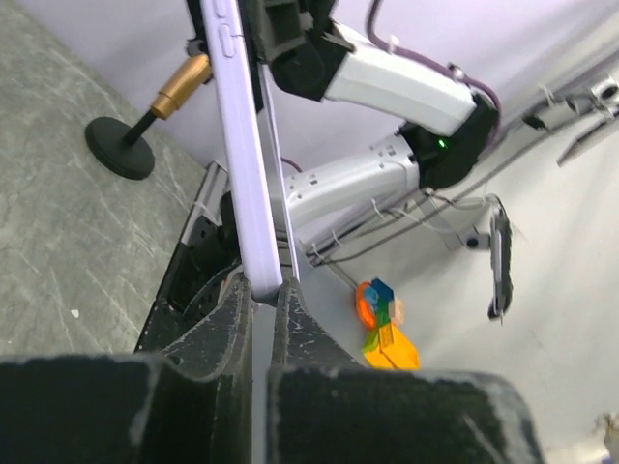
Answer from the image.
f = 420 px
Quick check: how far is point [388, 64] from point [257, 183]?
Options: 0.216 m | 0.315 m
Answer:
0.315 m
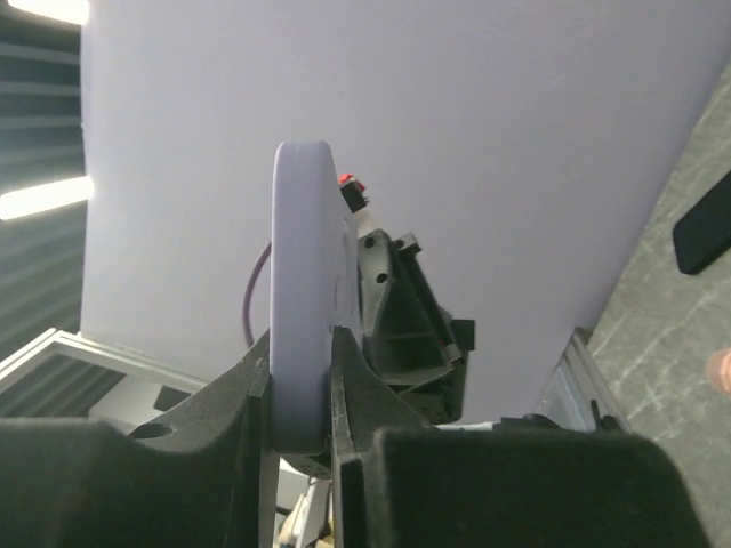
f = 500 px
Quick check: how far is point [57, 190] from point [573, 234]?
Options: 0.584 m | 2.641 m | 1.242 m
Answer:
2.641 m
